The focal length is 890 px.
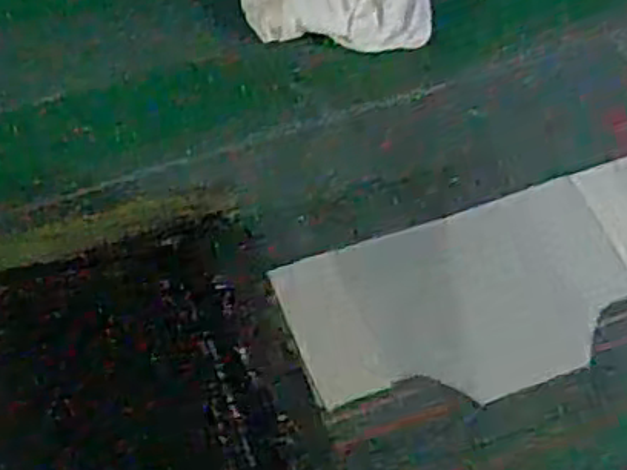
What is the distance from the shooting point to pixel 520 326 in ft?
2.154

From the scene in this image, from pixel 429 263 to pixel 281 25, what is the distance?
21.9 cm

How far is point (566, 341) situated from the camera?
655mm

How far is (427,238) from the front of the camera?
2.168ft

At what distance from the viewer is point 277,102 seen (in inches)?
27.60

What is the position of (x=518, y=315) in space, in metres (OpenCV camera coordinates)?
(0.144, 0.058, 0.660)

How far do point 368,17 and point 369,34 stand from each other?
0.013 m

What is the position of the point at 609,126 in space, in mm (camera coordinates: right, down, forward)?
(248, -92, 806)

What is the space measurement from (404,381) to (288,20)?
292 millimetres

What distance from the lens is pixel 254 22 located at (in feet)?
2.341

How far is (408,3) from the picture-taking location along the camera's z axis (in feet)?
2.410

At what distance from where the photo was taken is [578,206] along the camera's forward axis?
681 mm

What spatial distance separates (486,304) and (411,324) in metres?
0.057

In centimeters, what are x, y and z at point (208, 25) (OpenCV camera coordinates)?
(-8.7, -17.1, 72.3)

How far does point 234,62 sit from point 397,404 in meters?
0.298

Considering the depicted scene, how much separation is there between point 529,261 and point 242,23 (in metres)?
0.289

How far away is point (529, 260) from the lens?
66.8cm

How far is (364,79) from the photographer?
2.380ft
